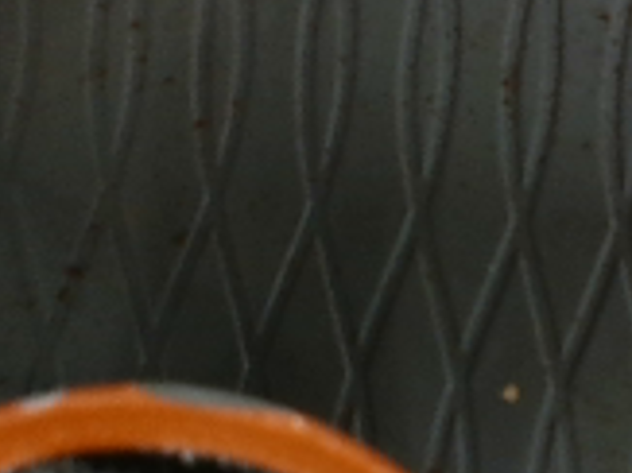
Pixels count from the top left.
Prompt: What's the camera depth reading for the grey patterned mat at [575, 137]?
Response: Around 11.3 cm.

Prompt: Estimate the camera's range to the spot at [548, 67].
Response: 11.4 cm from the camera.

Prompt: what is distance of the spot at [509, 315] to the camera
Response: 11.4 cm from the camera.

Prompt: Depth estimate for the spot at [409, 440], please.
Response: That's 11.4 cm.

Prompt: Camera-to-spot at [521, 191] range?
Response: Around 11.4 cm.

Prompt: Distance, the grey patterned mat at [575, 137] to the spot at [509, 315]?
Response: Best guess: 1.8 cm.

Prompt: depth from camera for the spot at [374, 350]
Response: About 11.4 cm.

Prompt: Guess how far the spot at [595, 164] is from the lens.
Response: Somewhere near 11.3 cm.

